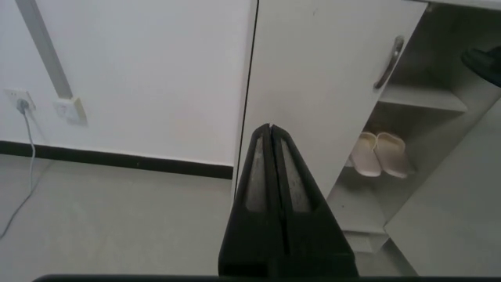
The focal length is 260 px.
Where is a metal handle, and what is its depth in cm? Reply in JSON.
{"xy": [397, 48], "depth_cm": 39.1}
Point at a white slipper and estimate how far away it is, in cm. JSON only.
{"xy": [390, 145], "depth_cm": 72.1}
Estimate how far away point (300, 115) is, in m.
0.481
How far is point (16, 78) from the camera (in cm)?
77.8
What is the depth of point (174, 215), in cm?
88.4
